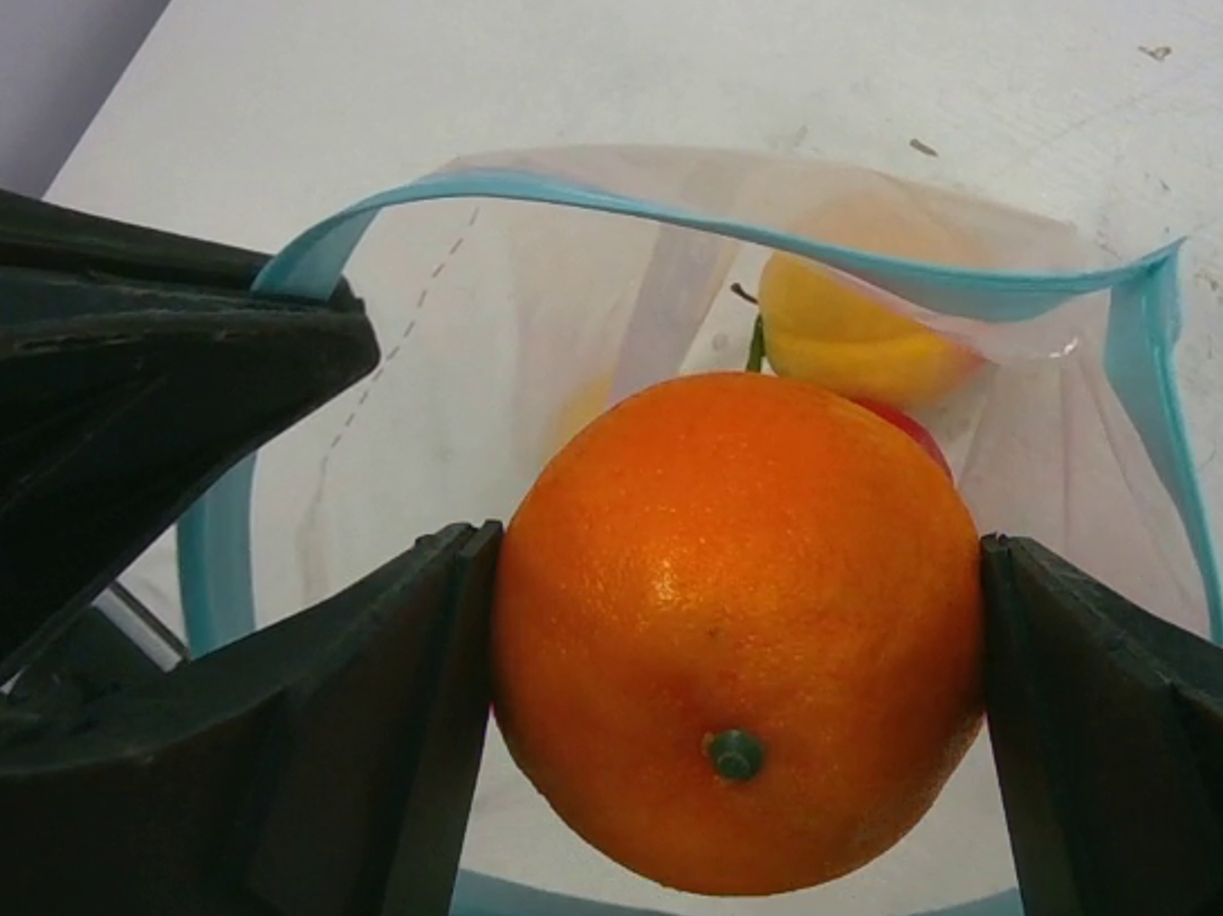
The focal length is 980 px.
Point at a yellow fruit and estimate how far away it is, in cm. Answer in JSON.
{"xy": [847, 346], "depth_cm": 32.2}
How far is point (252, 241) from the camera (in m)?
0.46
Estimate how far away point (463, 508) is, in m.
0.41
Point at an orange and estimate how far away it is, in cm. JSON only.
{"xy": [741, 600], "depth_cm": 11.7}
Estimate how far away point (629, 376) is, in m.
0.40
